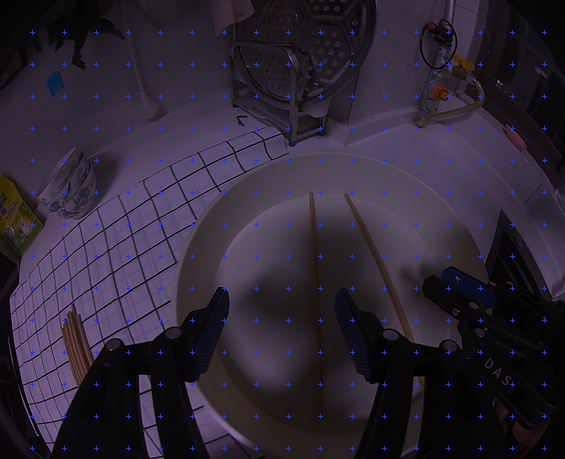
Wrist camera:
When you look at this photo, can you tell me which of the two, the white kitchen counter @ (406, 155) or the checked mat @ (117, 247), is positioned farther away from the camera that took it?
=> The white kitchen counter.
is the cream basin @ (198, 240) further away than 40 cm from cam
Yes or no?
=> No.
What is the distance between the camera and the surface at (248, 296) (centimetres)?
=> 19.3 cm.
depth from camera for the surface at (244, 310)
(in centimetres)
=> 18.6 cm.
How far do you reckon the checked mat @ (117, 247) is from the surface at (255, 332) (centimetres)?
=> 22.6 cm.
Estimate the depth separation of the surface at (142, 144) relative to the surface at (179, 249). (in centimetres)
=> 11.6 cm.
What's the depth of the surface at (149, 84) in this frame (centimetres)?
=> 28.0 cm.
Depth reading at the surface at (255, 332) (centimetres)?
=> 17.6 cm.
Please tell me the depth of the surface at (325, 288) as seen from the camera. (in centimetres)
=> 19.8 cm.
